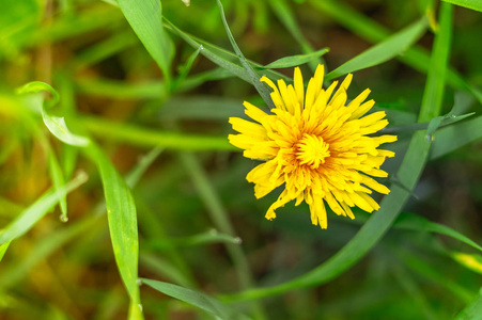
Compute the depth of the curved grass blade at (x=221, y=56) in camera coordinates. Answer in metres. It's roughly 0.185 metres from the lens.
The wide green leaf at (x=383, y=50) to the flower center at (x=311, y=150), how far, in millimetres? They're about 50 millimetres apart.
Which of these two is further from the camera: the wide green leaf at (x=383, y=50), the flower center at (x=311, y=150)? The wide green leaf, it's more distant.
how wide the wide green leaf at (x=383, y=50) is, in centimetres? Somewhere near 0.5 centimetres.
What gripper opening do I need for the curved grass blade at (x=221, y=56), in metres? Something like 0.004 metres.
